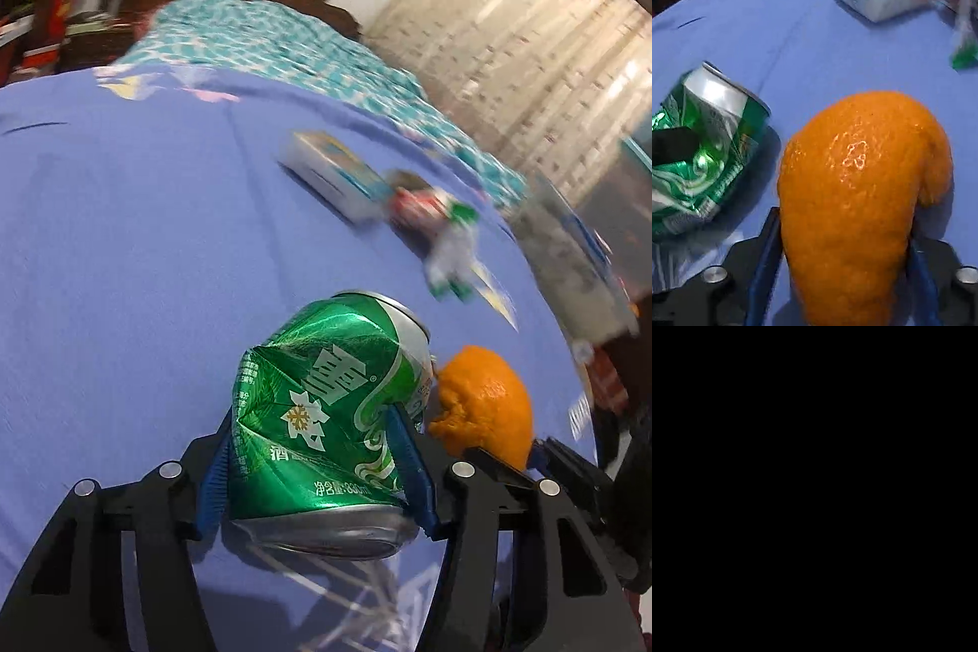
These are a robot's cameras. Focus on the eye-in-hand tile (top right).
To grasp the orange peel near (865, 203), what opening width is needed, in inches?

Probably around 1.9 inches.

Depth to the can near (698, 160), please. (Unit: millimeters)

About 147 millimeters.

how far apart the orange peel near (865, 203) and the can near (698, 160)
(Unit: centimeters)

About 9.9 centimeters apart.

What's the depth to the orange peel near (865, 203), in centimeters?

The camera is 8.7 centimeters from the orange peel near (865, 203).

